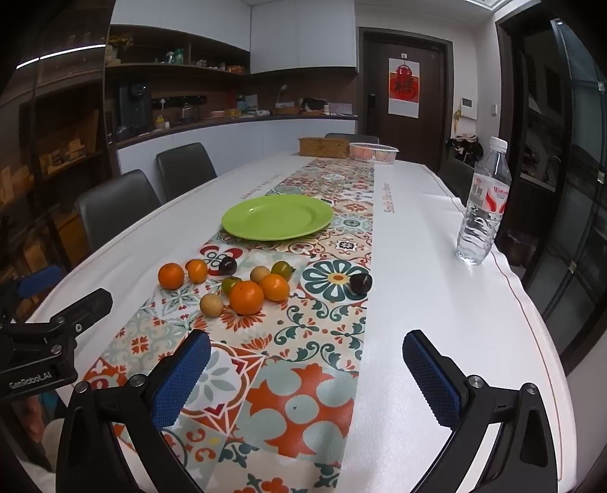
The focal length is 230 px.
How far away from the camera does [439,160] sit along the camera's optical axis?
2103 millimetres

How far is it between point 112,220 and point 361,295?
3.161ft

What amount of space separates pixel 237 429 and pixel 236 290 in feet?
0.482

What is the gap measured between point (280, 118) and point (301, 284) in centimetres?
213.8

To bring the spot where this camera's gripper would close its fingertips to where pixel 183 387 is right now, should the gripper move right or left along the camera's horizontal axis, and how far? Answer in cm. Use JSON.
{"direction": "left", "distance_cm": 5.0}

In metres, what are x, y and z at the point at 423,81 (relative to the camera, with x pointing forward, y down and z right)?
(1.673, -1.881, 1.220)

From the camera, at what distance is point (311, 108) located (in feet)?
6.413

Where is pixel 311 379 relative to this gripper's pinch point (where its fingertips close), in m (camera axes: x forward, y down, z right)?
(0.065, 0.071, 0.003)

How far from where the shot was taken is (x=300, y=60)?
1.532 meters

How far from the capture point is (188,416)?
0.153 metres

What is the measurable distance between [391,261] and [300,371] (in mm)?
227

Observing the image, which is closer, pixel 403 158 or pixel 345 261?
pixel 345 261

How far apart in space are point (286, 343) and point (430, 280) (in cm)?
22.6

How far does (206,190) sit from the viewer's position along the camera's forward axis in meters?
0.691

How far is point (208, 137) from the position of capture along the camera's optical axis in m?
1.317

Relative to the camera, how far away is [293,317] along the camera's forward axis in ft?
0.850

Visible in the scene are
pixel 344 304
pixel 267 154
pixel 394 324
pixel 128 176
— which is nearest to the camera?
pixel 394 324

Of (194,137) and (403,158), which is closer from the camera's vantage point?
(194,137)

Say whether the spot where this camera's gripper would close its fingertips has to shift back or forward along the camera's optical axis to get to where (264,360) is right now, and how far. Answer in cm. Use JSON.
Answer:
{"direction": "forward", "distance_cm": 8.3}

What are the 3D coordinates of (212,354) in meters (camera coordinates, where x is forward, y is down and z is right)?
(0.214, 0.096, -0.097)

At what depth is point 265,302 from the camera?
27.8 cm

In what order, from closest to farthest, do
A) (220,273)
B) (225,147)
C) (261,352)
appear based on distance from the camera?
(261,352), (220,273), (225,147)

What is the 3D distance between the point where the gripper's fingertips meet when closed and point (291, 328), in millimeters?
122

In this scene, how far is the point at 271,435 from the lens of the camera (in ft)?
0.485

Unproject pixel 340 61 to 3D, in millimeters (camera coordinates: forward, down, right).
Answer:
(1473, -1747, 287)

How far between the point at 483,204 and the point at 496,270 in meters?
0.137

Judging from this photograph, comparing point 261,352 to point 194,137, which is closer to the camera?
point 261,352
